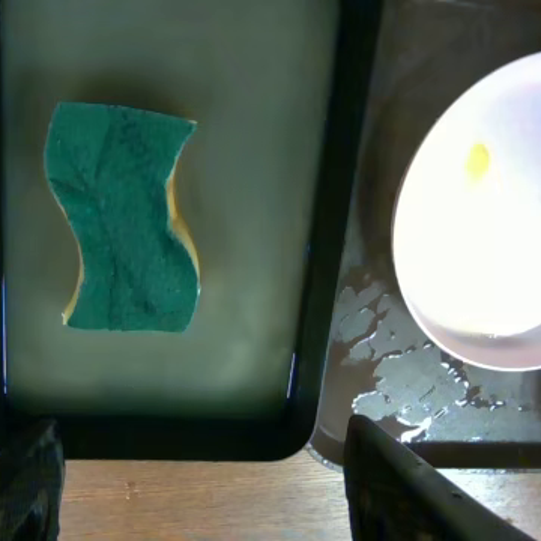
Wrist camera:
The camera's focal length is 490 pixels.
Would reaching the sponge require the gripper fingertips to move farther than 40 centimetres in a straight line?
no
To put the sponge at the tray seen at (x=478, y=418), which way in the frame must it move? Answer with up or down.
down
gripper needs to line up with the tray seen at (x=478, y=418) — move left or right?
right
